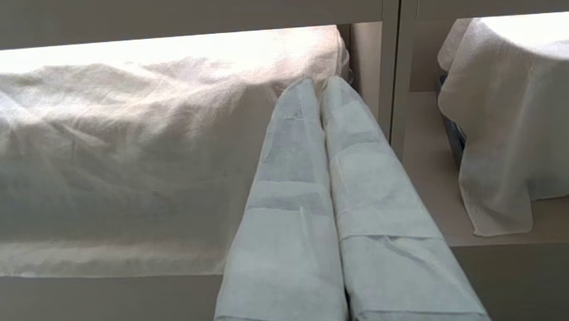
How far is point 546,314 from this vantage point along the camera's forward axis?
94.6cm

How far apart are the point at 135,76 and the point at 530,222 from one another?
0.617 m

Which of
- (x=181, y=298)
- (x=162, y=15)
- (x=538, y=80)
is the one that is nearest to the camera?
(x=162, y=15)

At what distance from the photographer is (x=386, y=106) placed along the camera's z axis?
0.585 meters

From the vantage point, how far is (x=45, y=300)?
898 mm

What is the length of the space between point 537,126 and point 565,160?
79 millimetres

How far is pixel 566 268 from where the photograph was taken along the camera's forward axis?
832mm

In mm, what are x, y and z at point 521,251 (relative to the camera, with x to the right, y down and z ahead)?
(346, 132, 799)

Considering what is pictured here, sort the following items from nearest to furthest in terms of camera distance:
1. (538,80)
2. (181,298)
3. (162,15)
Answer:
(162,15)
(538,80)
(181,298)

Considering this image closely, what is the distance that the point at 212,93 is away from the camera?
0.740m

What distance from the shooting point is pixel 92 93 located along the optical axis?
0.781 metres

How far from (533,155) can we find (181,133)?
0.494m

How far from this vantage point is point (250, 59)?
75.6cm

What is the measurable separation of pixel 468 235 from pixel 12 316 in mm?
780

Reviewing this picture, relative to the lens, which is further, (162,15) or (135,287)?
(135,287)

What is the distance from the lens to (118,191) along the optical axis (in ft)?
2.604

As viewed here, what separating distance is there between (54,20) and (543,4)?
1.504ft

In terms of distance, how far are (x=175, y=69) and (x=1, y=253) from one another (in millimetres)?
398

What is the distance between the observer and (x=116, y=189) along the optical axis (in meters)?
0.793

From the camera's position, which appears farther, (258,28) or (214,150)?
(214,150)

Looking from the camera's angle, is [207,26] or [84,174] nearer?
[207,26]

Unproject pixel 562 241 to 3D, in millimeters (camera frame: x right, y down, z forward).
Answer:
(400, 116, 785)

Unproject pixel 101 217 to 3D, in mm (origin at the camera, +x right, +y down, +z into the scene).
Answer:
(-278, 86, 813)
